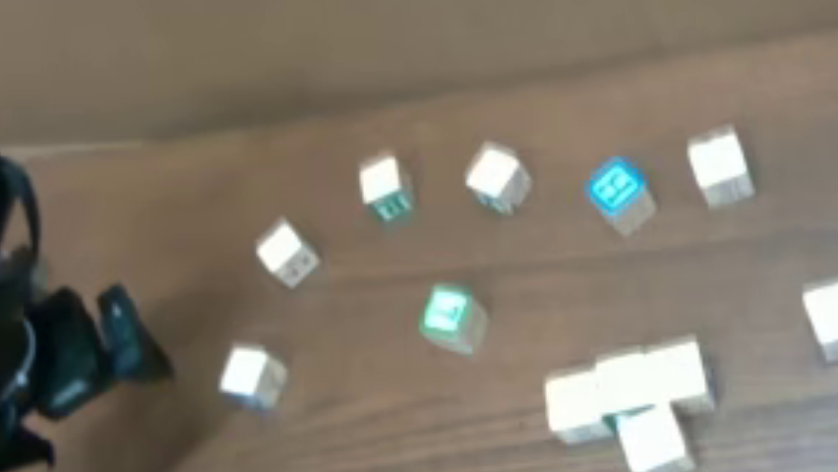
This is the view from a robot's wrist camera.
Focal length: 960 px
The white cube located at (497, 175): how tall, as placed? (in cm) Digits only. 2.9
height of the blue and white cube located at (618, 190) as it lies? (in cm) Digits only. 3.1
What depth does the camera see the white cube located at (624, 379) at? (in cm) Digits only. 54.1
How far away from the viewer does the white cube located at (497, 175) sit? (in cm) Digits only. 66.3
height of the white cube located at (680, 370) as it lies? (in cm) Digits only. 2.9
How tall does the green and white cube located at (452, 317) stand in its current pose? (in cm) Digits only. 3.1
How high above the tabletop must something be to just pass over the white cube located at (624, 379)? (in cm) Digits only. 3.0
